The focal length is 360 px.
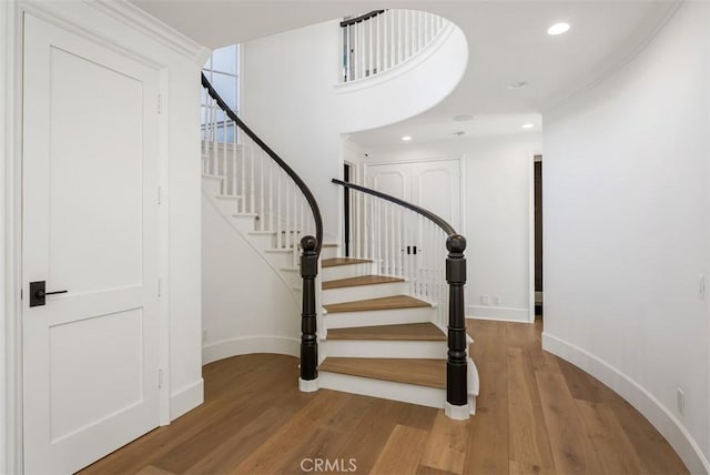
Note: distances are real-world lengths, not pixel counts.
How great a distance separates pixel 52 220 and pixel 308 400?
1904 mm

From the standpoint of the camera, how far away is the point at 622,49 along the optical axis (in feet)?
8.04

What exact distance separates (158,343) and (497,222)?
420 cm

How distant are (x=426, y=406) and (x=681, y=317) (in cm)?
158

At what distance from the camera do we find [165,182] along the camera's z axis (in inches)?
89.8

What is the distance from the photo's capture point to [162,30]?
2211mm

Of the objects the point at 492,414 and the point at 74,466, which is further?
the point at 492,414

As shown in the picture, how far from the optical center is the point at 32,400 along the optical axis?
167cm

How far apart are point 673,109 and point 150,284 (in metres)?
3.23

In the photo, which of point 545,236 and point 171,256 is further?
point 545,236

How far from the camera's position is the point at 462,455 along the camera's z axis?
1.97 meters

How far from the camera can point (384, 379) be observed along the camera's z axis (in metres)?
2.61

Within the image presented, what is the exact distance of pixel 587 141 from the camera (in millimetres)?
3057

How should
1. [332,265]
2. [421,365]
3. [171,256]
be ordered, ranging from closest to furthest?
1. [171,256]
2. [421,365]
3. [332,265]

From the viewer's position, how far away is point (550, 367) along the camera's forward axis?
321 centimetres

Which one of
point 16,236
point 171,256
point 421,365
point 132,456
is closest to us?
point 16,236

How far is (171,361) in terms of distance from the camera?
2332 mm

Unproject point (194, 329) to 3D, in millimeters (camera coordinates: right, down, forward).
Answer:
(-1112, 635, 2510)

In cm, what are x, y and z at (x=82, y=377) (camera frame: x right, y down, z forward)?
(-141, 73, 188)

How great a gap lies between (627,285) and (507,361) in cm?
124

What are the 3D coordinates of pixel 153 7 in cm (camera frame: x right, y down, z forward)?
(-113, -129, 203)

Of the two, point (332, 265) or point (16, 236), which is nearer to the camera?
point (16, 236)

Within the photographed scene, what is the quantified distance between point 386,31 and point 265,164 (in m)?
2.15
